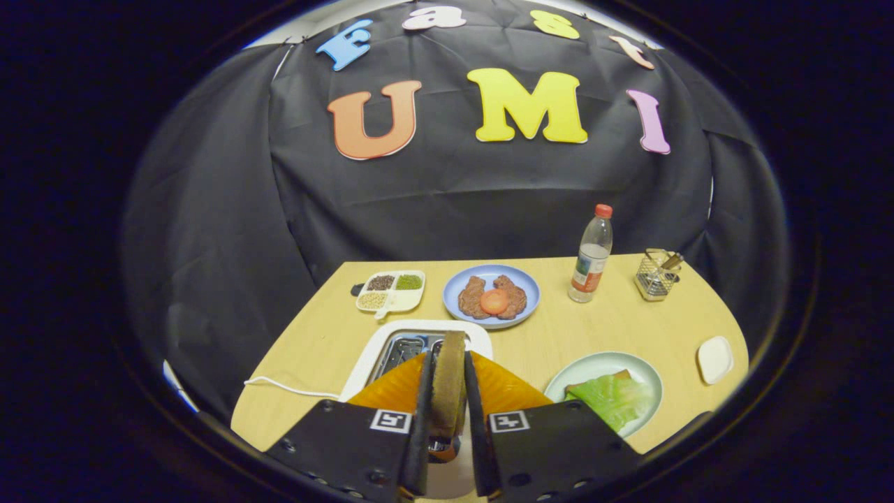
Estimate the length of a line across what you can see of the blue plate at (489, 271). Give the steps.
Actual span ≈ 21.3 cm
Edge pixels: (443, 296), (539, 296)
Span in the image = 539 - 443 = 96 px
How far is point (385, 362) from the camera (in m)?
0.182
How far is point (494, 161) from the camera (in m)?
0.627
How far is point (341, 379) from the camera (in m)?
0.297
